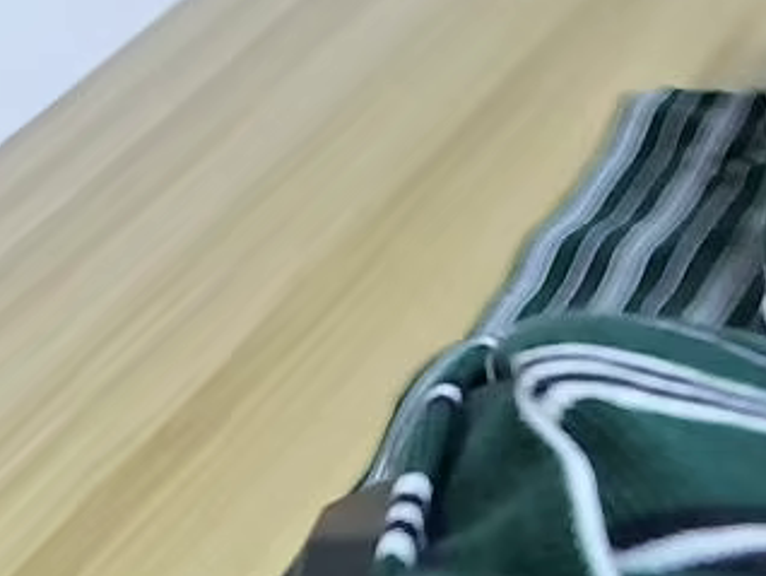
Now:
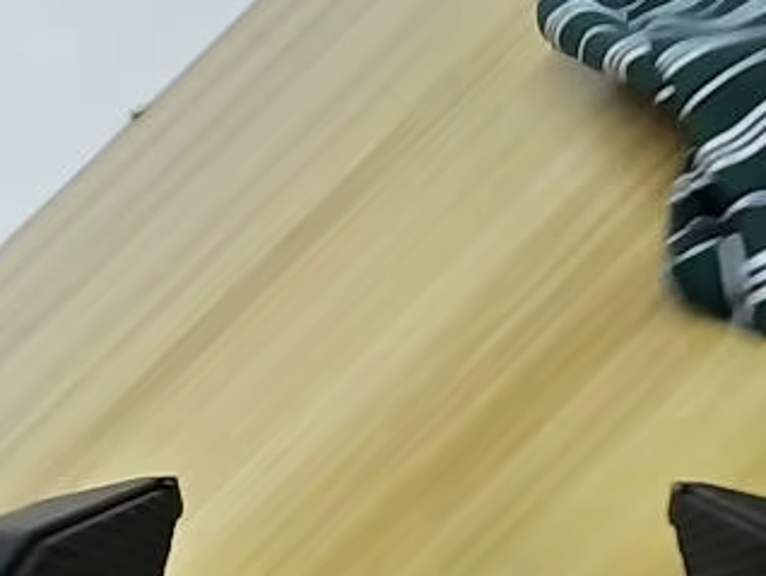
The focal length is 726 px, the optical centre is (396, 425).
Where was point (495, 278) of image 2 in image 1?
hidden
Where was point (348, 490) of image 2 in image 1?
out of view
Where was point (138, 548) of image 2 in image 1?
on the gripper
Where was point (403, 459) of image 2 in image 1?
out of view
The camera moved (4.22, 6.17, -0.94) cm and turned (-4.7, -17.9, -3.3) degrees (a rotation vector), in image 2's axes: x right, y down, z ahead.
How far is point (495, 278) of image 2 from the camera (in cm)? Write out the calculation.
Same point in image 1: hidden, so can't triangulate
Depth by eye ≈ 24.7 cm
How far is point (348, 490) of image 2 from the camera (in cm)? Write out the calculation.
Same point in image 1: out of view, so can't triangulate
Depth by eye ≈ 22.1 cm
